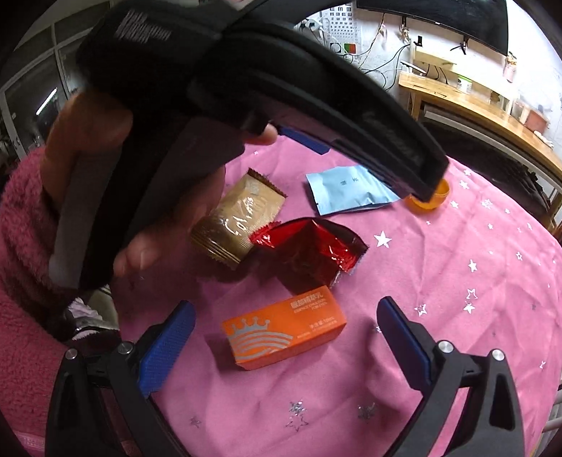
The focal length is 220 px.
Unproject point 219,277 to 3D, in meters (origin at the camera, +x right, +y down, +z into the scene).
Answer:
(-0.042, 0.033, 0.143)

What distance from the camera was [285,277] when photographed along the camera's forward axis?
0.458ft

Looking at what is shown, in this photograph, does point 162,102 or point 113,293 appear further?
point 113,293

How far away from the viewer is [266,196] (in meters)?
0.163

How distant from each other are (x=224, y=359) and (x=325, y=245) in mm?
86

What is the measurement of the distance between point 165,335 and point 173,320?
0.010m

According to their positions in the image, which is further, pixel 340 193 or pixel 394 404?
pixel 340 193

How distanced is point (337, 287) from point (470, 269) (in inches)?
4.47

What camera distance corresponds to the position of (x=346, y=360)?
10.1cm

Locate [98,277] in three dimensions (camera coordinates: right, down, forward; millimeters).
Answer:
(-91, 23, 80)

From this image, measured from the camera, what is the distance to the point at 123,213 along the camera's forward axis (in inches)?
2.84

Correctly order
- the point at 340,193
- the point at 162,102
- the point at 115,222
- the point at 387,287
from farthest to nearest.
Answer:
the point at 340,193
the point at 387,287
the point at 115,222
the point at 162,102

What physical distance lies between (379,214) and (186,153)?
152mm

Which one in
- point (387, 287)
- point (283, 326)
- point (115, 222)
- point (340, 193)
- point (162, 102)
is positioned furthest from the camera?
point (340, 193)

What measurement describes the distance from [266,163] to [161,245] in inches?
6.83

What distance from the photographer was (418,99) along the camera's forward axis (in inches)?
24.96

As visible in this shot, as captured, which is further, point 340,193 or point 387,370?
point 340,193

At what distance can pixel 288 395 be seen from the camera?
91 mm

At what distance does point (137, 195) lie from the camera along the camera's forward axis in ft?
0.234

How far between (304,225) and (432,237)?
114 mm

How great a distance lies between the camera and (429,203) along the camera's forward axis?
0.162 m

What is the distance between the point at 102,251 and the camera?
75 millimetres

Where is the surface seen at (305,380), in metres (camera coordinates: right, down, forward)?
(0.013, 0.080, 0.096)
